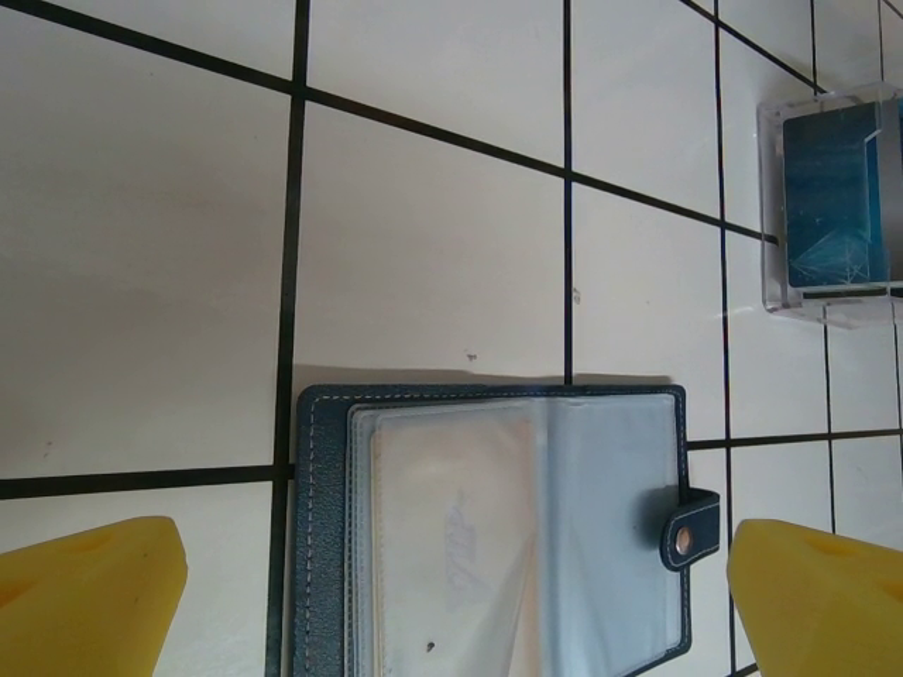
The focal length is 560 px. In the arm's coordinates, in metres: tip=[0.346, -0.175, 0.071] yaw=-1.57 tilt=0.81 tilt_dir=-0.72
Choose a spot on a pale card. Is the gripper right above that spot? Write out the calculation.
Pale card: pixel (445, 543)
Spot straight below the gripper: (328, 499)
Offset right in the picture ≈ 0.033 m
Offset up in the picture ≈ -0.014 m
Picture right, in the arm's axes = (cos(yaw), sin(yaw)) = (cos(-1.57), sin(-1.57)) = (0.001, -1.000)
Picture up, in the arm's axes = (-sin(yaw), cos(yaw)) = (1.000, 0.001)
Move = offset right · picture right + offset up · picture up = 0.033 · (0.001, -1.000) + (-0.014) · (1.000, 0.001) = (-0.014, -0.033) m
Goal = tip + move = (0.346, -0.175) + (-0.014, -0.033) = (0.332, -0.208) m
Distance to move = √((-0.014)² + (-0.033)²) = 0.036 m
Lined up (within 0.02 m)? 0.036 ≥ 0.02, so no
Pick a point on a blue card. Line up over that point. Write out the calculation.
Blue card: pixel (833, 191)
Spot straight below the gripper: (328, 499)
Offset right in the picture ≈ 0.239 m
Offset up in the picture ≈ 0.126 m
Picture right, in the arm's axes = (cos(yaw), sin(yaw)) = (cos(-1.57), sin(-1.57)) = (0.001, -1.000)
Picture up, in the arm's axes = (-sin(yaw), cos(yaw)) = (1.000, 0.001)
Move = offset right · picture right + offset up · picture up = 0.239 · (0.001, -1.000) + 0.126 · (1.000, 0.001) = (0.126, -0.239) m
Goal = tip + move = (0.346, -0.175) + (0.126, -0.239) = (0.472, -0.414) m
Distance to move = √(0.126² + (-0.239)²) = 0.270 m
Lined up before the move (within 0.02 m)? 0.270 ≥ 0.02, so no
